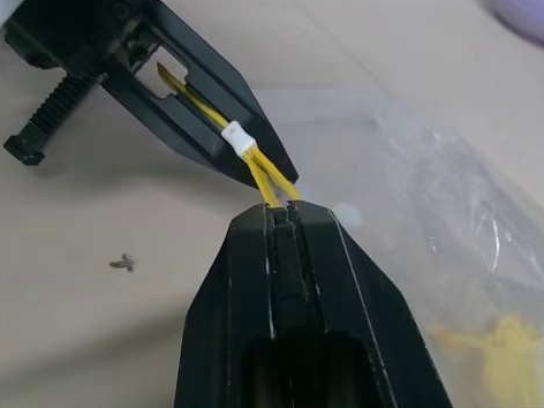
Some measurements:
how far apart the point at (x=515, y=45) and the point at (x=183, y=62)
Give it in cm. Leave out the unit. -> 38.7
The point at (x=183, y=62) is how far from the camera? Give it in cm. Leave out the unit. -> 15.7
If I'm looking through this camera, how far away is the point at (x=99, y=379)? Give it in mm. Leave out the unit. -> 138
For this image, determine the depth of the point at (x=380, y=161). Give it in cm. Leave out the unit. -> 23.8
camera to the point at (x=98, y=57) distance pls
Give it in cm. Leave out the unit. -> 14.0
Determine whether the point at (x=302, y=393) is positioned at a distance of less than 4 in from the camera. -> Yes
